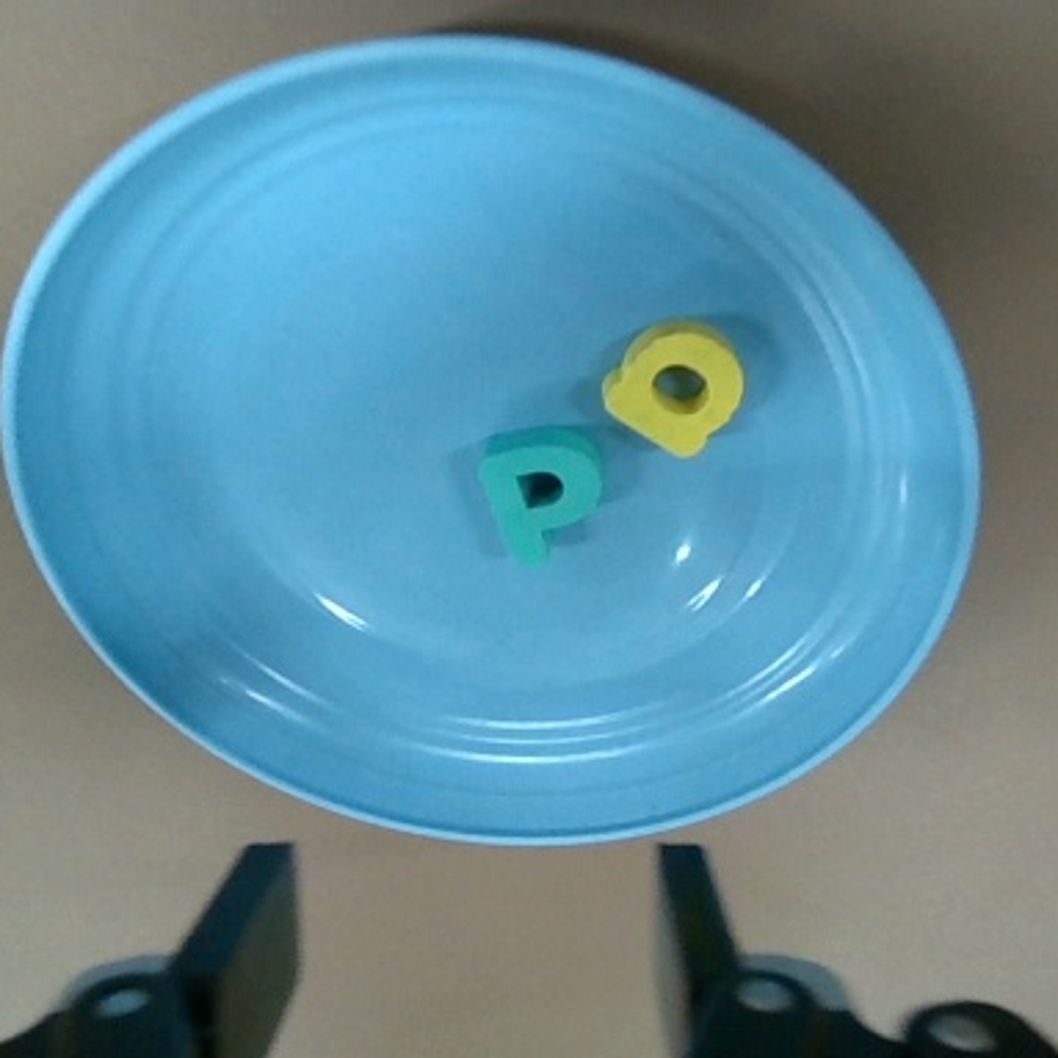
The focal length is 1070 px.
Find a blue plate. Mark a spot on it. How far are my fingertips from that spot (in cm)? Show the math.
Where the fingertips would meet: at (474, 897), depth ≈ 16.4 cm
Blue plate: at (377, 258), depth ≈ 20.6 cm
Forward = object depth − fingertip depth = 20.6 − 16.4 = 4.2 cm
Right of the fingertips ≈ -2.1 cm
Down from the fingertips ≈ -10.7 cm
Total distance = √(forward² + right² + down²) = √(4.2² + (-2.1)² + (-10.7)²) = 11.7 cm
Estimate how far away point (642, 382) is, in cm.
21.0
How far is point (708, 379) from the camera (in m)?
0.209
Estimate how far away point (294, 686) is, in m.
0.265
